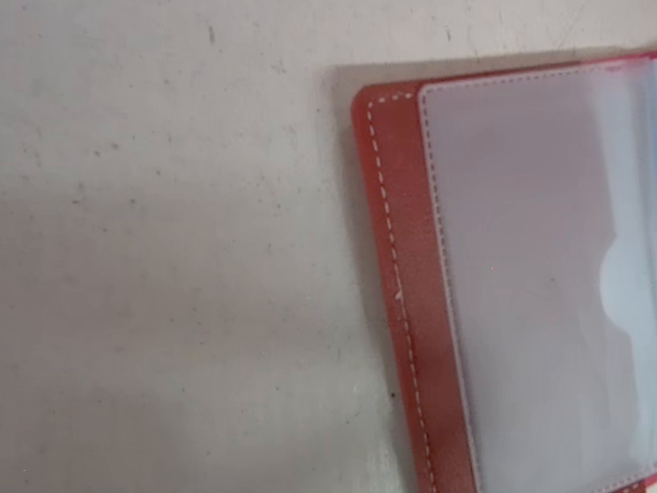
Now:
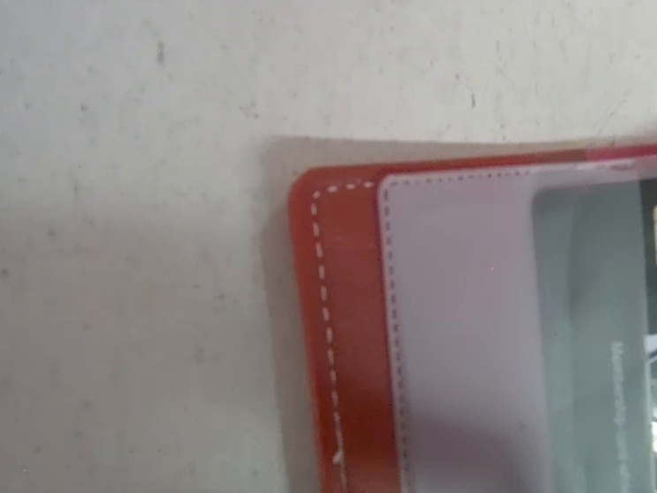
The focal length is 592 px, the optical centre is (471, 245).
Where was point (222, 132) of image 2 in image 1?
[262, 86]
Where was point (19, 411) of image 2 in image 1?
[155, 297]
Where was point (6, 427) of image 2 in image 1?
[148, 308]
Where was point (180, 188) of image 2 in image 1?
[239, 131]
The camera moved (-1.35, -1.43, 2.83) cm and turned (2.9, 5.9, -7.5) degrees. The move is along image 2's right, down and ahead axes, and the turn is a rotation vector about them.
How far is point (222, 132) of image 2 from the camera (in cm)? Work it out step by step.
Match in image 1: (262, 86)
Lens distortion: small, but non-square pixels can throw off triangulation
Depth ~ 8.6 cm
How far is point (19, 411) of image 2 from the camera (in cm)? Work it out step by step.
Match in image 1: (155, 297)
Lens distortion: small, but non-square pixels can throw off triangulation
Depth ~ 7.8 cm
